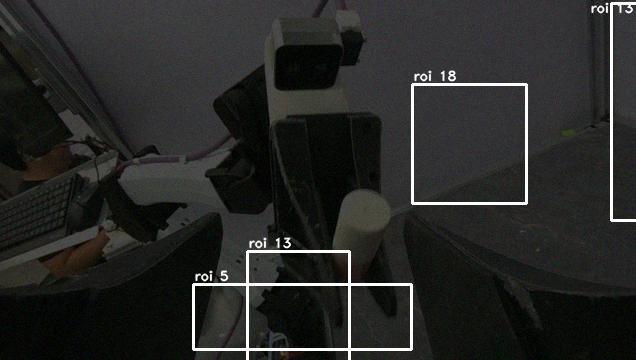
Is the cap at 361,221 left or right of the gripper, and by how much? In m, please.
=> Right by 0.022m
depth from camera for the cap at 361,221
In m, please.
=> 0.143m
